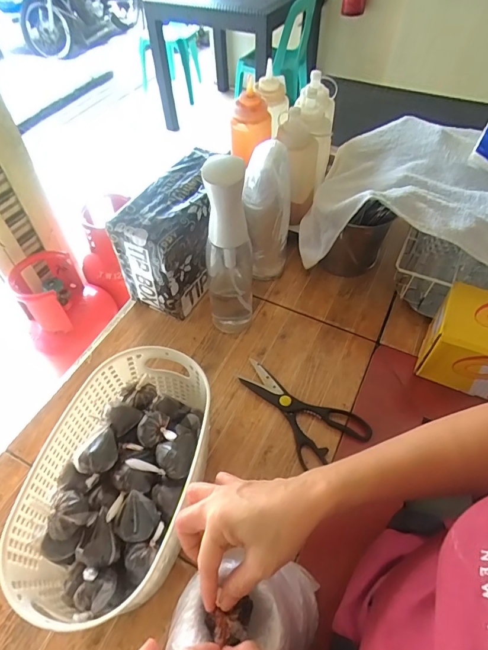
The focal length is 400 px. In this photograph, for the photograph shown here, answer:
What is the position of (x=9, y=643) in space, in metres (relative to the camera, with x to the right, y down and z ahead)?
(-0.242, 0.330, 0.412)

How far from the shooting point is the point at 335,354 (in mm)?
632

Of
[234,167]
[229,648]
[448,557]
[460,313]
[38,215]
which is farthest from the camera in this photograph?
[38,215]

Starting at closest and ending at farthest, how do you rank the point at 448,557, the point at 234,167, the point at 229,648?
1. the point at 448,557
2. the point at 229,648
3. the point at 234,167

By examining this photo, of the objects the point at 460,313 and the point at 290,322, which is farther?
the point at 290,322

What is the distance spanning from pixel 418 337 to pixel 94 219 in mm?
1188

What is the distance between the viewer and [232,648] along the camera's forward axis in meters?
0.309

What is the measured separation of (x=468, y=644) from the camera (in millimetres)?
194

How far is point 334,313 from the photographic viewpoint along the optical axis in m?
0.689

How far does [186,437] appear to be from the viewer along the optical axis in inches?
18.20

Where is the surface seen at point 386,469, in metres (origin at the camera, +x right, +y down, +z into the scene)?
(0.120, 0.122, 0.336)

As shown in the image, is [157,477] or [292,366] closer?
[157,477]

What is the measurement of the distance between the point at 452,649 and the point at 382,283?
591mm

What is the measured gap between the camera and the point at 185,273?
621 mm

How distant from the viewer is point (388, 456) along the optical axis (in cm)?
34.5

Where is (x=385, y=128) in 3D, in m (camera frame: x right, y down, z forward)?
(0.264, -0.367, 0.744)

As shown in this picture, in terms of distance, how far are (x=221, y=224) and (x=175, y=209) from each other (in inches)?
4.88

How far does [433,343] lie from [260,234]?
1.015 feet

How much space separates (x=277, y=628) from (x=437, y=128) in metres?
0.759

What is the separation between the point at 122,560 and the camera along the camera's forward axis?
405 millimetres

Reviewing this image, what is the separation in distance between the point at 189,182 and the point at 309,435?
42.4 cm

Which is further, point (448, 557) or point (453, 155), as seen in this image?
point (453, 155)

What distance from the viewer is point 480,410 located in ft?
1.232
